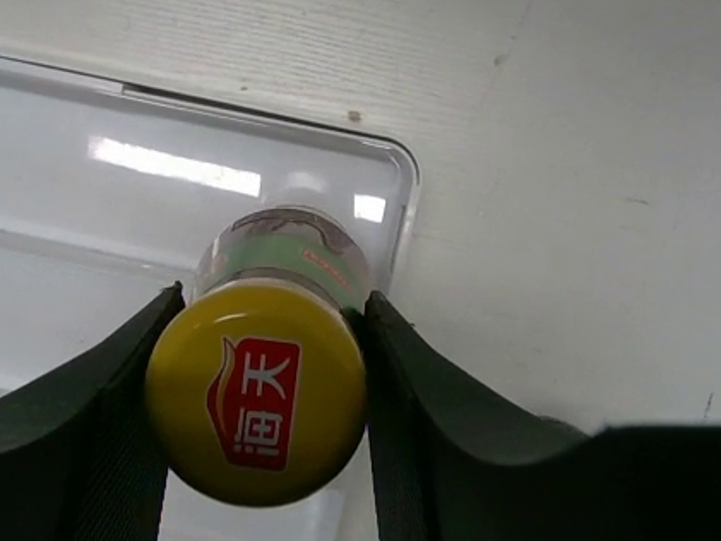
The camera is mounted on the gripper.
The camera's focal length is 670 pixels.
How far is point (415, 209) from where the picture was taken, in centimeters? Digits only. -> 33.1
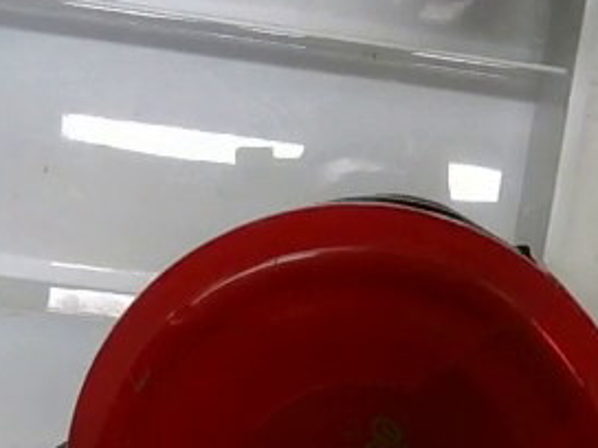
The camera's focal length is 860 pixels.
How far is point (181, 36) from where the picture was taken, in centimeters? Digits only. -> 25.5
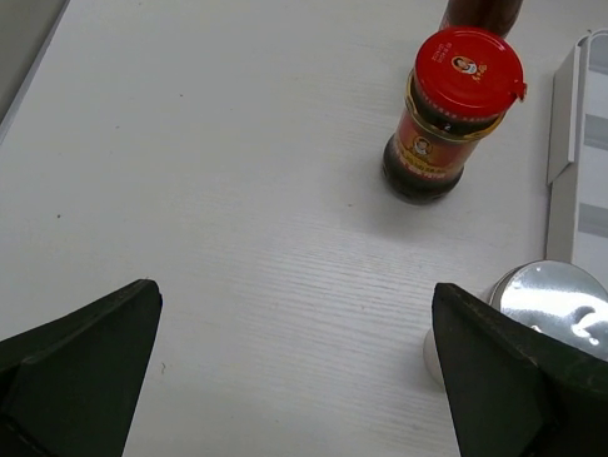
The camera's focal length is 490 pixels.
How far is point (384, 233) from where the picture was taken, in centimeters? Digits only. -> 39.8
